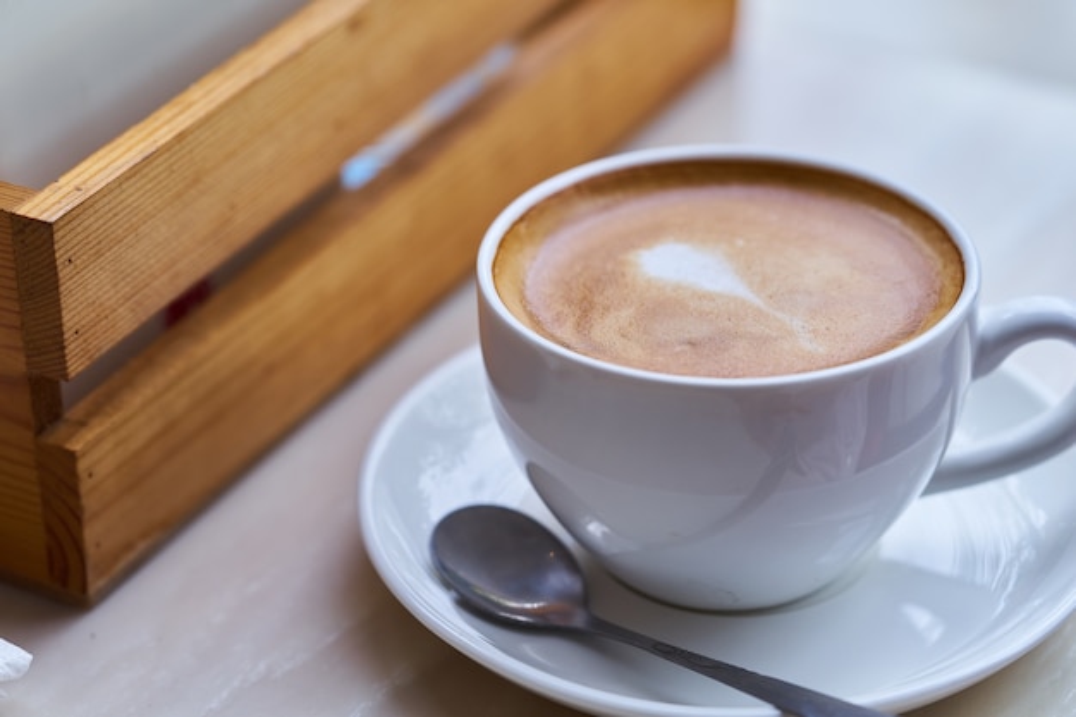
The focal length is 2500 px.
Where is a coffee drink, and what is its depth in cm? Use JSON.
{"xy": [727, 267], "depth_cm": 45.6}
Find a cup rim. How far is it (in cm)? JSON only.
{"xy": [721, 155], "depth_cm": 48.4}
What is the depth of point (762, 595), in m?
0.445
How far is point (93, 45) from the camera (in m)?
0.463
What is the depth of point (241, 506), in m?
0.498
